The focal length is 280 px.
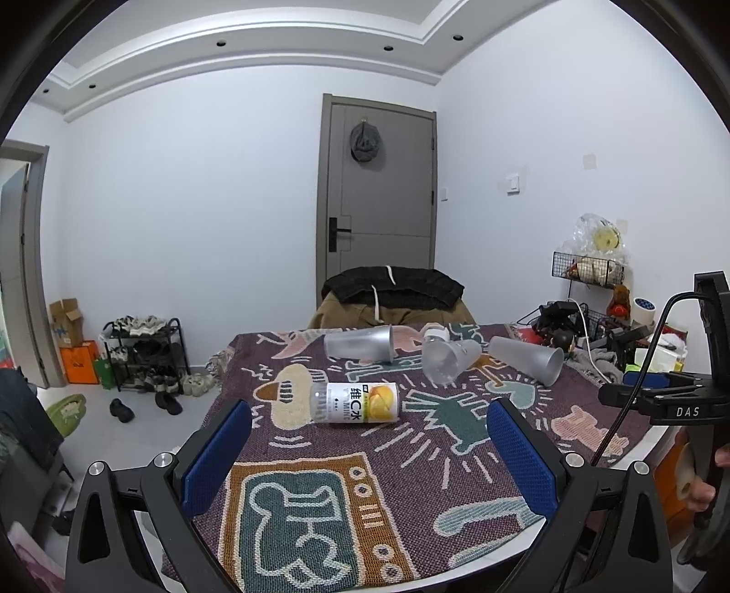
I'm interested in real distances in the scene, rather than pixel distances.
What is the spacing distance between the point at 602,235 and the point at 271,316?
194.7cm

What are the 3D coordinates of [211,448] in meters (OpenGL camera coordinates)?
(-0.051, -0.043, -0.074)

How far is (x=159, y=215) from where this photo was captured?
146.1cm

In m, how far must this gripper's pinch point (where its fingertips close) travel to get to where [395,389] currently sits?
0.29

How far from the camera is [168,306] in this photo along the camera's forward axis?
1.65 meters

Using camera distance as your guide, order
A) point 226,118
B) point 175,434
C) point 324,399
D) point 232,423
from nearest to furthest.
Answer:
point 232,423 < point 324,399 < point 175,434 < point 226,118

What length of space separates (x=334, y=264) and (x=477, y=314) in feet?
3.31

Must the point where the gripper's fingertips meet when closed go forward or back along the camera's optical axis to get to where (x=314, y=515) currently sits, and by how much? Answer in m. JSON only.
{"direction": "forward", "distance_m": 0.114}

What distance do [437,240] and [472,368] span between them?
1617mm

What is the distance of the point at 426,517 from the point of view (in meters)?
0.24

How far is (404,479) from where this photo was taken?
11.96 inches

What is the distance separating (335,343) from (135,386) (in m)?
1.94

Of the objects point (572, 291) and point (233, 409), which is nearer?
point (233, 409)

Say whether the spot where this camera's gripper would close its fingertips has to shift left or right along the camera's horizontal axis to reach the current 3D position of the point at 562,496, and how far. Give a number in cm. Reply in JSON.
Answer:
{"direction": "right", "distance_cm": 5.3}

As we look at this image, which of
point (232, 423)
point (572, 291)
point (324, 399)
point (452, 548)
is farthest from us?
point (572, 291)

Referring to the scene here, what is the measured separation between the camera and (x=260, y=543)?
0.20 m

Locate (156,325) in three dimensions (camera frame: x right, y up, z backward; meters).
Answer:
(-1.432, -0.055, -1.512)

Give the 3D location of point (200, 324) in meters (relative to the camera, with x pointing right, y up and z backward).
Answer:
(-1.198, -0.056, -1.765)

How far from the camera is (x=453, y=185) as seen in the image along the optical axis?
1.74 m

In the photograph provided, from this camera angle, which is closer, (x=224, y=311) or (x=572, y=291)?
(x=572, y=291)

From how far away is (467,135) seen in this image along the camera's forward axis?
147.2 centimetres

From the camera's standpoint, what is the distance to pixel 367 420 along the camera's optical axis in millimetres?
395

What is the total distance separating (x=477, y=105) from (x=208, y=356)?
254.3cm

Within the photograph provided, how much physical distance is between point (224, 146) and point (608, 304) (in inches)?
89.85

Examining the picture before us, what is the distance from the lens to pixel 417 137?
180.4 centimetres

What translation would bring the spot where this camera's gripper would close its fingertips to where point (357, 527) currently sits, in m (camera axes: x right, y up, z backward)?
(-0.010, -0.185, -0.101)

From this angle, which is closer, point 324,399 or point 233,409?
point 233,409
